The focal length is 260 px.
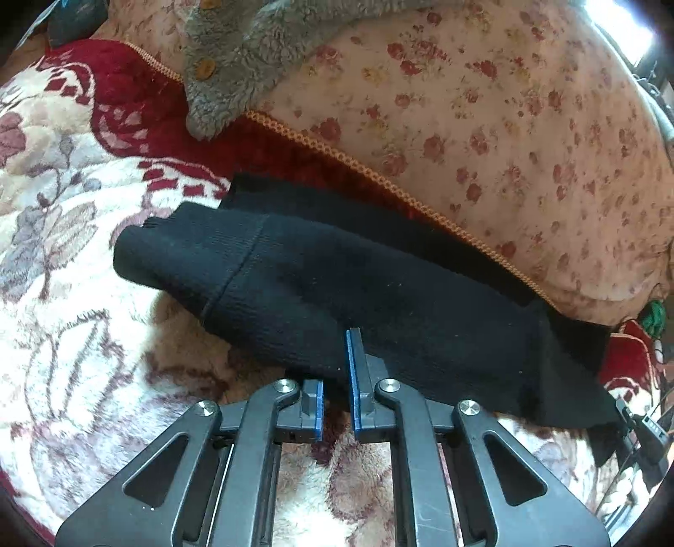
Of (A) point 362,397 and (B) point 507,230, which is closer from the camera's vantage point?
(A) point 362,397

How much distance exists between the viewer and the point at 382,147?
244mm

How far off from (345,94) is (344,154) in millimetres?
70

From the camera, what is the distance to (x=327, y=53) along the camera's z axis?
20.7cm

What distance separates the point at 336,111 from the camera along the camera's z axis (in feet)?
0.761

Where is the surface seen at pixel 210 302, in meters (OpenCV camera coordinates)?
(-0.048, 0.010, 0.092)

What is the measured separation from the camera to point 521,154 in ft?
0.747

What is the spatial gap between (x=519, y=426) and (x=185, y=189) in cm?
35.8

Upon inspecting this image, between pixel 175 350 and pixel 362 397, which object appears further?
pixel 175 350

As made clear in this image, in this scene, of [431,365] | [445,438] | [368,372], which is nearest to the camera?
[445,438]

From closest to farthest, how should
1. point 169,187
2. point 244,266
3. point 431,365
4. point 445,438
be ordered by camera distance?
point 445,438, point 244,266, point 431,365, point 169,187

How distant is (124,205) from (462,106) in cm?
35.0

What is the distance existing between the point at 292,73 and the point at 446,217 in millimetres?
235

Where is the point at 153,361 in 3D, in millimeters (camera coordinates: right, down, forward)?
(-90, 42, 103)

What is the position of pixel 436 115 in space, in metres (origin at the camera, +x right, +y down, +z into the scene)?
(0.111, -0.174, 0.226)

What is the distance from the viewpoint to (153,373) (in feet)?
0.325

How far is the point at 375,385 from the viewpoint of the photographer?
0.264 feet

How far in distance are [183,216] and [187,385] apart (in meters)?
0.086

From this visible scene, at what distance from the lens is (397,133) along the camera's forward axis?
9.33 inches

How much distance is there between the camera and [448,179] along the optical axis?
0.823 ft

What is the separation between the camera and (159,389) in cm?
9.5

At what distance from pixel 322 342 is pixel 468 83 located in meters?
0.312

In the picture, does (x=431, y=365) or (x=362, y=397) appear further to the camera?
(x=431, y=365)
